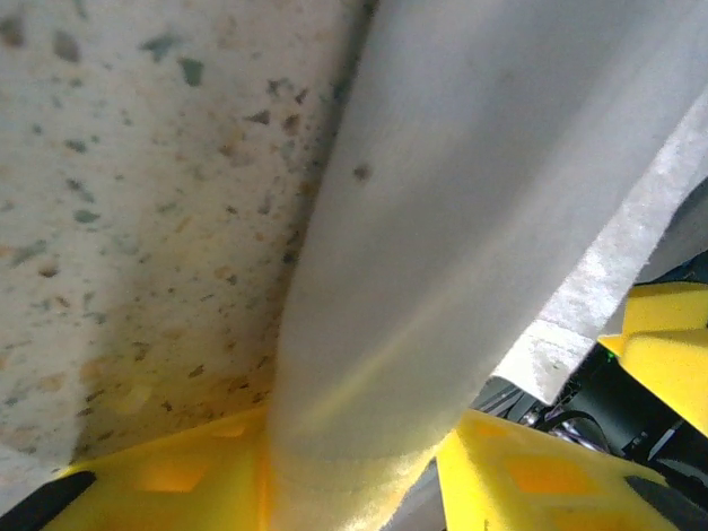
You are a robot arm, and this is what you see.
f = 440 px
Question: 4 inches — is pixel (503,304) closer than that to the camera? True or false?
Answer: True

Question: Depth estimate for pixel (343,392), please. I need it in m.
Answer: ~0.065 meters

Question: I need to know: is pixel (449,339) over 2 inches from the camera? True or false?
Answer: True

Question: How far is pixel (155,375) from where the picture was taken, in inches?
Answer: ~2.4 inches

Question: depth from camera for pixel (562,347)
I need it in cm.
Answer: ~12.9 centimeters

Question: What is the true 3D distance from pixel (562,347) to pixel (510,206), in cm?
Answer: ~8.8 centimeters

